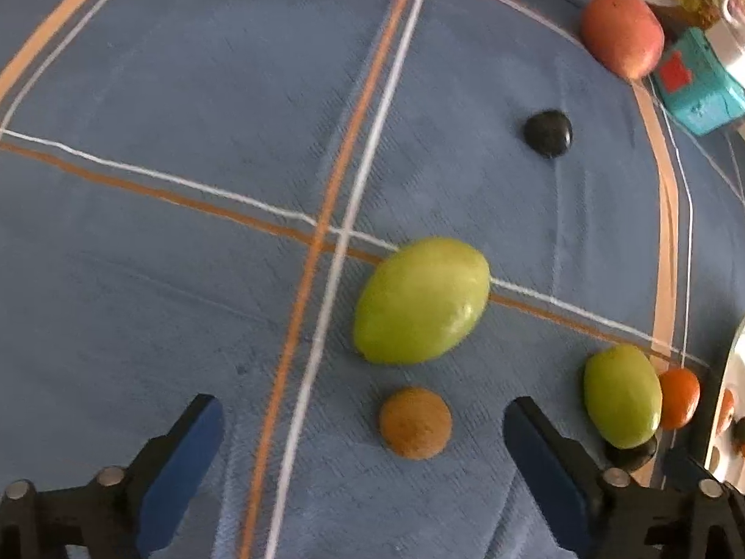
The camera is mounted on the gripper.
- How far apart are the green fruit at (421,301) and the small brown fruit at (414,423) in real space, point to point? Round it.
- about 0.04 metres
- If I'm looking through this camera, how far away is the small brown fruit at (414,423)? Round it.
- about 0.12 metres
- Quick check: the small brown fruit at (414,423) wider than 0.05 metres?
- no
